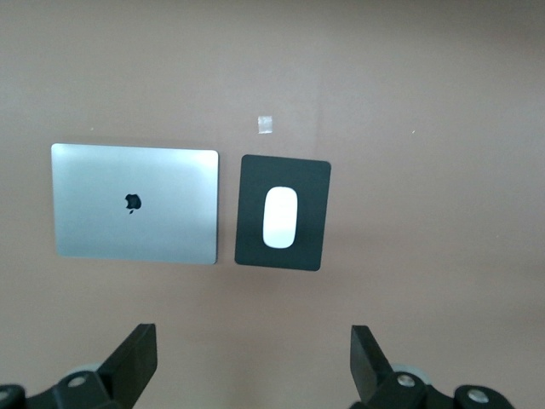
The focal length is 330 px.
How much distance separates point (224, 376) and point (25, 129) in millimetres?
604

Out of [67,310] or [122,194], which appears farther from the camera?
[67,310]

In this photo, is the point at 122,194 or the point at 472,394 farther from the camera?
the point at 122,194

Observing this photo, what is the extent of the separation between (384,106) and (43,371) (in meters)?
0.847

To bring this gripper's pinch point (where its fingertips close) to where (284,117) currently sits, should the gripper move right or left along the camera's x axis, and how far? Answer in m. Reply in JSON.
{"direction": "right", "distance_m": 0.028}

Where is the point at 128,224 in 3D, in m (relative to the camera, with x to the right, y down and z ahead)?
(-0.274, 0.030, 0.612)

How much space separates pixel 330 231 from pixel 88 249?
0.460m

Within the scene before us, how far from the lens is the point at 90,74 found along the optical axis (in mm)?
584

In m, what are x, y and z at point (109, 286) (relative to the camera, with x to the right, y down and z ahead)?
(-0.324, 0.153, 0.641)

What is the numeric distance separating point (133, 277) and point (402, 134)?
0.572m

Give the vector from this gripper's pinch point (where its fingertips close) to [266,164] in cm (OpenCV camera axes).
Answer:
(-0.5, -14.1, 43.7)

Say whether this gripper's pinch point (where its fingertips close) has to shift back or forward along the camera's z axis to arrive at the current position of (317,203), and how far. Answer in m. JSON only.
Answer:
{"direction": "forward", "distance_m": 0.445}

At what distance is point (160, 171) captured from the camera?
1.959 feet

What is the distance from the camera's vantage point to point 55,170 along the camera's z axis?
60.1 cm

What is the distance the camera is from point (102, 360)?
664 millimetres

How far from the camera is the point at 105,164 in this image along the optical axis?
1.959 ft

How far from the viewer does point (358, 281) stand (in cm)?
63.2

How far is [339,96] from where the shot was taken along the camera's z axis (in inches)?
22.93

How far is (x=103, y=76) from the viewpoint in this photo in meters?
0.584

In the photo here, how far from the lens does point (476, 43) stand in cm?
56.5

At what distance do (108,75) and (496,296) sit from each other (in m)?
0.832

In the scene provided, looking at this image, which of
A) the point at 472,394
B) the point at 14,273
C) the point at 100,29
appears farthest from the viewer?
the point at 14,273

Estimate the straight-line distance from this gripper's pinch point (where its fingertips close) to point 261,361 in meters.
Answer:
0.552

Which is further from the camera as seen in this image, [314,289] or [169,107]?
[314,289]

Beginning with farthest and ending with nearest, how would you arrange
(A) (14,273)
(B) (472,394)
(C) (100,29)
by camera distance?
1. (A) (14,273)
2. (C) (100,29)
3. (B) (472,394)

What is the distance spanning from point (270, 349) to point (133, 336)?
0.568 metres

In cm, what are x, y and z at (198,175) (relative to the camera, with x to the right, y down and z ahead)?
(-13.8, -6.0, 59.6)
